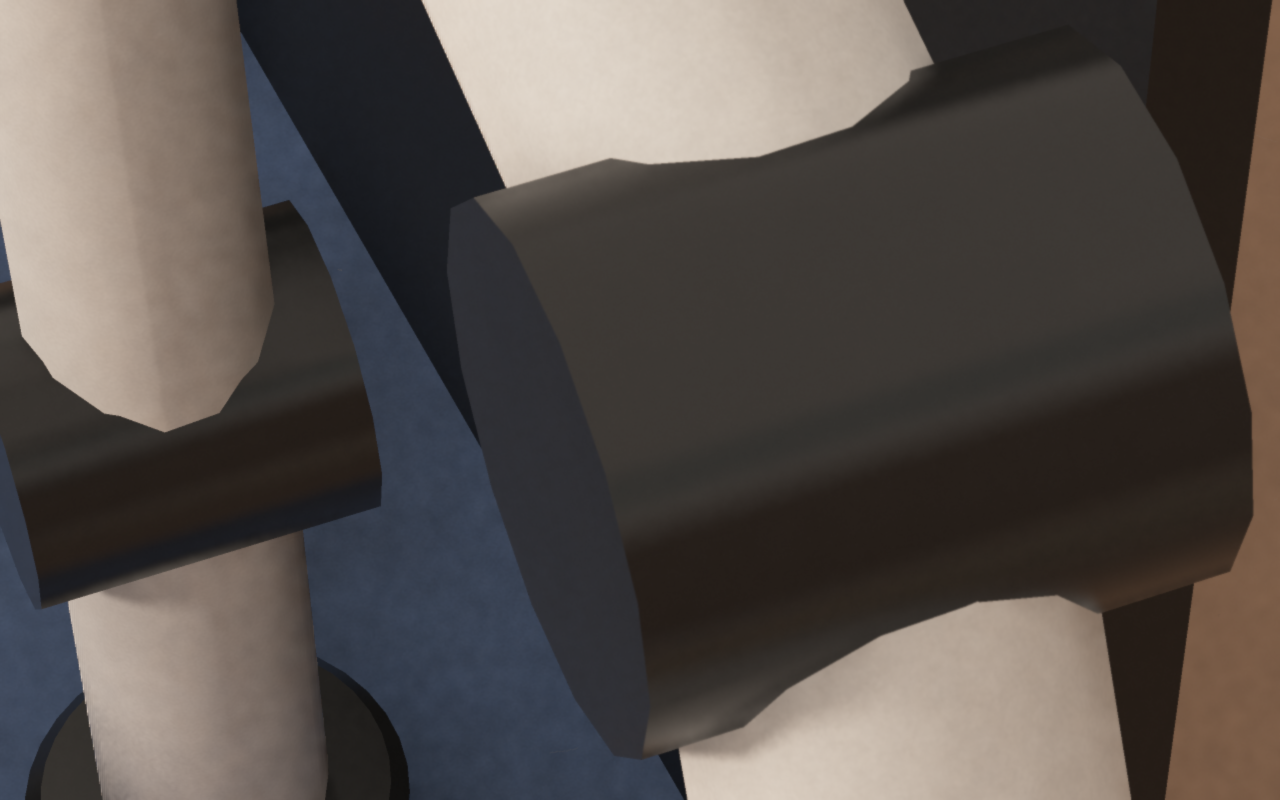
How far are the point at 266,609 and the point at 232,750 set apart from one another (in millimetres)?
43

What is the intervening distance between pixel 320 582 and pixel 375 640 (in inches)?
0.86

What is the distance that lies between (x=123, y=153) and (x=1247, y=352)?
4.358 feet

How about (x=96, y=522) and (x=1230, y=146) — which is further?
(x=96, y=522)

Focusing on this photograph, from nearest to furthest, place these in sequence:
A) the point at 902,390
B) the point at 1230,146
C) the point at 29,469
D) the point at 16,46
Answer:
the point at 902,390, the point at 1230,146, the point at 16,46, the point at 29,469

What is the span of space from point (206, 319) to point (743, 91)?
40.3 centimetres

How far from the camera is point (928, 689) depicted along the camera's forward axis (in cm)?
52.3

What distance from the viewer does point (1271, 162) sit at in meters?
2.223

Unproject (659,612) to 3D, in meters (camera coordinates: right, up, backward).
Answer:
(0.002, -0.022, -0.507)

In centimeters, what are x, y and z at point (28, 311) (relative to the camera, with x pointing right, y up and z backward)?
(-11.7, 1.7, -92.5)

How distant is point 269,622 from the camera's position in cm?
99.6

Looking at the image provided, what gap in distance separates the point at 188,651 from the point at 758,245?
1.623ft

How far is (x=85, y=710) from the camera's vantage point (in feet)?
3.564

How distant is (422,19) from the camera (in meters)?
1.084

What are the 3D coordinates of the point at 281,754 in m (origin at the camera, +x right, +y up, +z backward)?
(-0.077, -0.076, -1.033)

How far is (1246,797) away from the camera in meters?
2.005

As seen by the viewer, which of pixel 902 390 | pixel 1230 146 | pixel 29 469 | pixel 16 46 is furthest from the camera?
pixel 29 469

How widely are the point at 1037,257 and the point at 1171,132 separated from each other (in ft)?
0.681

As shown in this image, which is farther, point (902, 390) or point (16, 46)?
point (16, 46)

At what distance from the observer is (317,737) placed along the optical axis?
41.36 inches

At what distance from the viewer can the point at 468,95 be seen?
0.552 m

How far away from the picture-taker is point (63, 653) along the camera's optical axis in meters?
1.139

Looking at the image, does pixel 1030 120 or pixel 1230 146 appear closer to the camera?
pixel 1030 120
